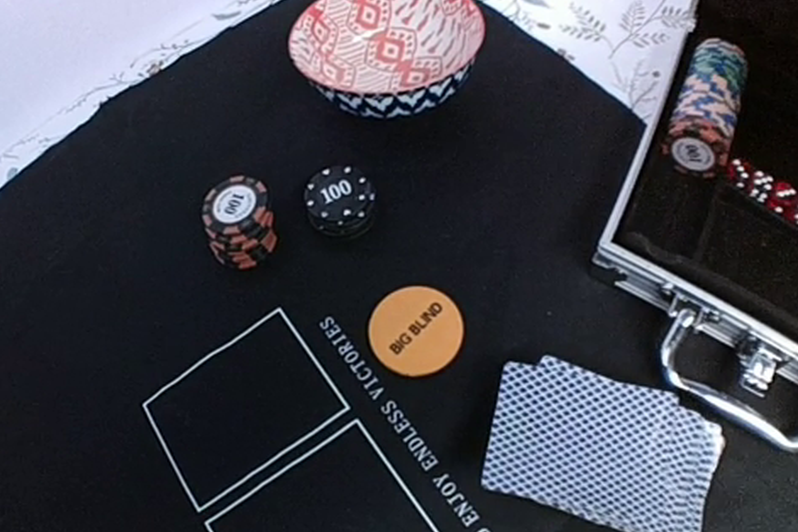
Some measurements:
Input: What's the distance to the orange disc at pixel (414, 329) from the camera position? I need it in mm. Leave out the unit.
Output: 294
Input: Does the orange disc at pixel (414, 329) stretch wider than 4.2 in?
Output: No.
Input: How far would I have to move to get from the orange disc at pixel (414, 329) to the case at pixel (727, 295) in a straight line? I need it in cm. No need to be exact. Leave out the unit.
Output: 16
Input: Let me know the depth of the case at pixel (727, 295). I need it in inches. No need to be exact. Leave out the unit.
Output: 9
